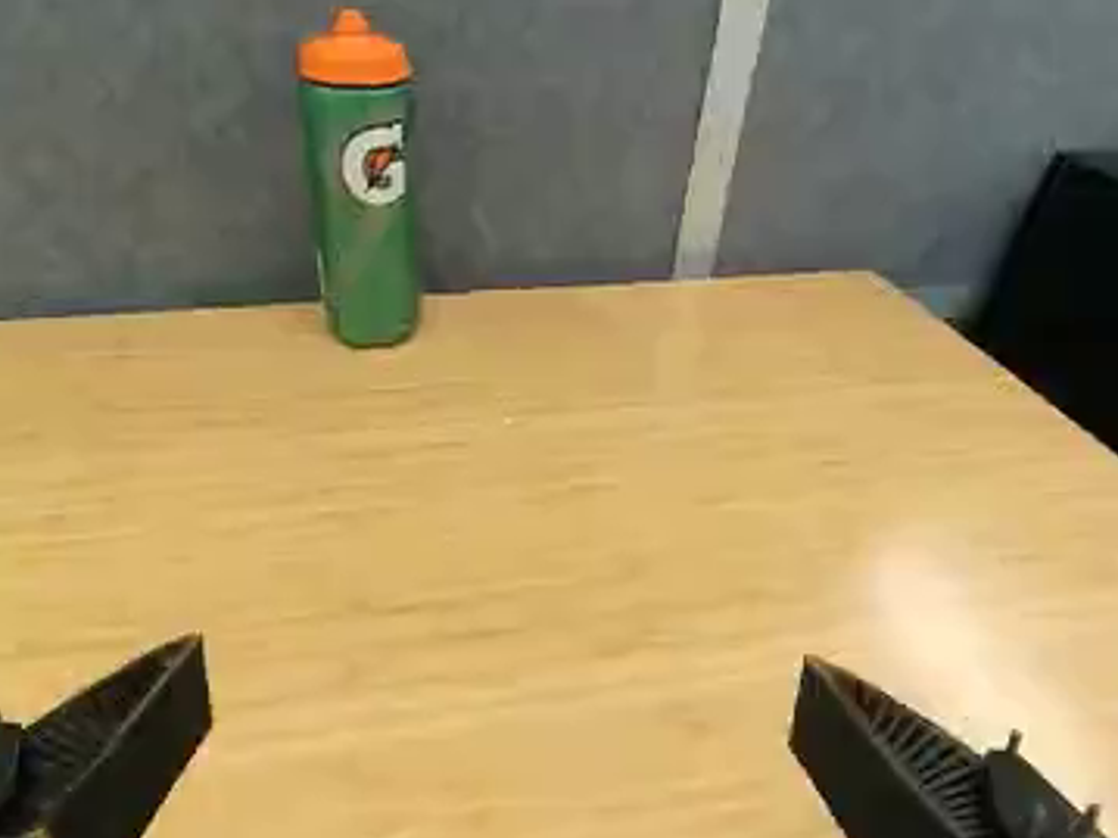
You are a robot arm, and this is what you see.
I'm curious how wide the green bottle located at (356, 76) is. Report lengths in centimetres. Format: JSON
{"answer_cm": 6.5}
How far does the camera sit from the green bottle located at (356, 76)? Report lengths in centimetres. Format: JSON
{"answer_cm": 46.3}
